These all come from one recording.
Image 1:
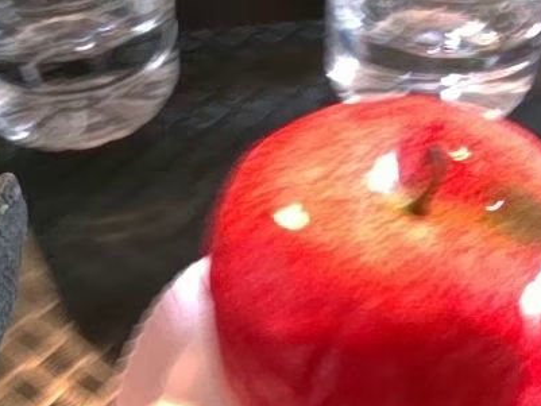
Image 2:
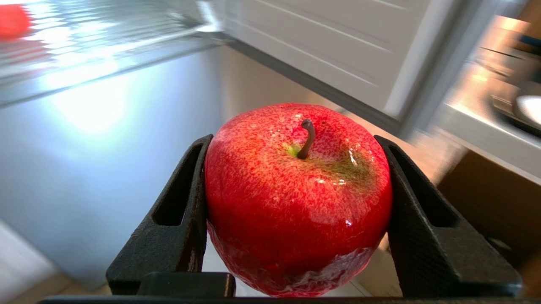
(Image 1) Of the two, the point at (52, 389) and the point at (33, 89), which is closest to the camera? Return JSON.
{"estimate": "point at (52, 389)"}
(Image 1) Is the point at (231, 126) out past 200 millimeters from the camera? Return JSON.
{"estimate": true}
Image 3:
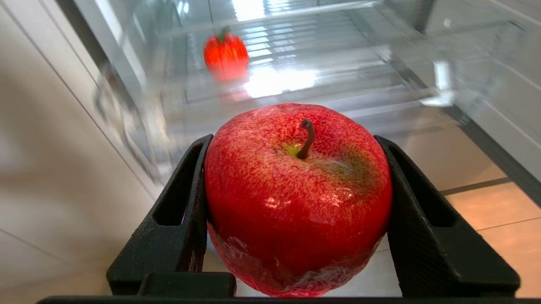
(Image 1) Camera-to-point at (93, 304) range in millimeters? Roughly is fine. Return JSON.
{"estimate_mm": 255}
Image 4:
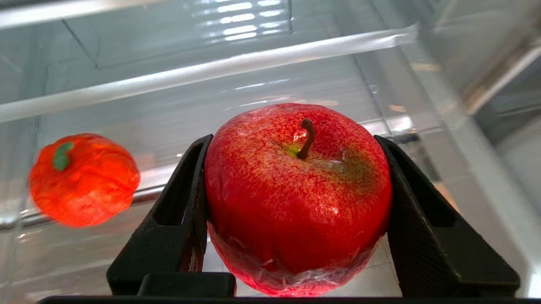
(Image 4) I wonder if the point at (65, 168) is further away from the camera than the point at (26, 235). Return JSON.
{"estimate": false}
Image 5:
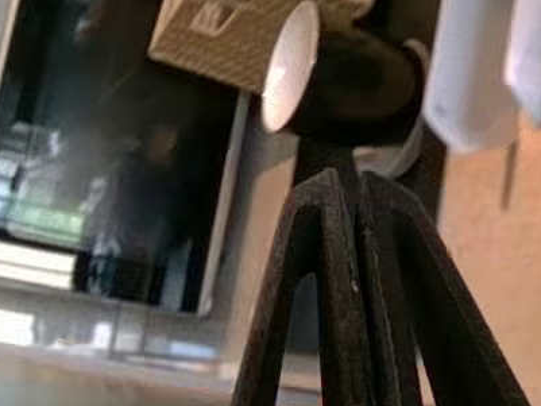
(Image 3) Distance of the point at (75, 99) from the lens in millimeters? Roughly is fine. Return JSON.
{"estimate_mm": 519}
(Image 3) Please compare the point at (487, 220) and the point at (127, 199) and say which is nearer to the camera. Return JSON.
{"estimate": "point at (127, 199)"}
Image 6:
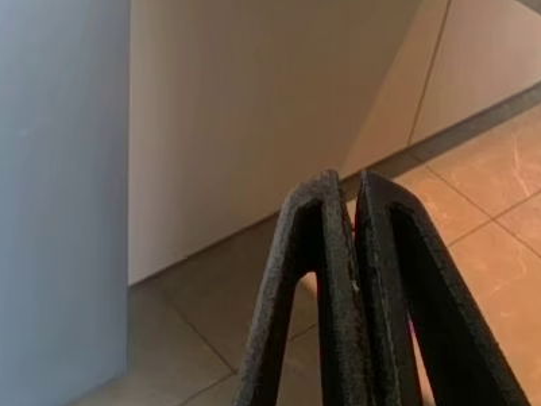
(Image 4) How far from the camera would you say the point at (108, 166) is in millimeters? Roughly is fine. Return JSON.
{"estimate_mm": 231}
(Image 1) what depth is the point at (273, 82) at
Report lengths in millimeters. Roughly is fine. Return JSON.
{"estimate_mm": 329}
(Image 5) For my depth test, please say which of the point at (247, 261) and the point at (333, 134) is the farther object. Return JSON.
{"estimate": "point at (247, 261)"}
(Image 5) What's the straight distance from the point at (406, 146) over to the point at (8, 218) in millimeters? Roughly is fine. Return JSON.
{"estimate_mm": 523}
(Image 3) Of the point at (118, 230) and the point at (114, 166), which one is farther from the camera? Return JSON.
{"estimate": "point at (118, 230)"}
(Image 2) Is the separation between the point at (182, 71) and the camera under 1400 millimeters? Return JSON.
{"estimate": true}
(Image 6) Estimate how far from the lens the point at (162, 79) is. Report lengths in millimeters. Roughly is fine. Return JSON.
{"estimate_mm": 1044}
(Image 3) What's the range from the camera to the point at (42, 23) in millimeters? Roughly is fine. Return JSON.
{"estimate_mm": 412}
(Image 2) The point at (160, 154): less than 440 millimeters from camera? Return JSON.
{"estimate": false}
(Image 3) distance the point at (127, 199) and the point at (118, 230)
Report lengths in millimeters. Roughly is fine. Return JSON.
{"estimate_mm": 196}
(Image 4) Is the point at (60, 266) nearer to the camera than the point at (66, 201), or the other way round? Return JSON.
{"estimate": "point at (66, 201)"}
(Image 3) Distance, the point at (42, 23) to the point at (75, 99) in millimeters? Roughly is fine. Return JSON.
{"estimate_mm": 144}
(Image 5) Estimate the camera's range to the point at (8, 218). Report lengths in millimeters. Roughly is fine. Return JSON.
{"estimate_mm": 967}
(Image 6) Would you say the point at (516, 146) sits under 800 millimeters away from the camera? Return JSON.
{"estimate": false}
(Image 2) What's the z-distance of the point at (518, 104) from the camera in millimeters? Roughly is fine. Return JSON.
{"estimate_mm": 416}
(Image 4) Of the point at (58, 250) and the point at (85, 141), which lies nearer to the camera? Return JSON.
{"estimate": "point at (85, 141)"}
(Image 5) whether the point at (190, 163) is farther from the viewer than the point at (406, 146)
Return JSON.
{"estimate": true}
